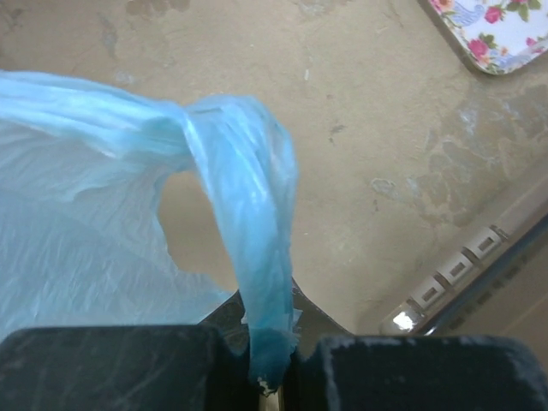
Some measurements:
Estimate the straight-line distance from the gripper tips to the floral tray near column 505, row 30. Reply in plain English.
The gap between the jaw tips and the floral tray near column 505, row 30 is about 29.9 cm.
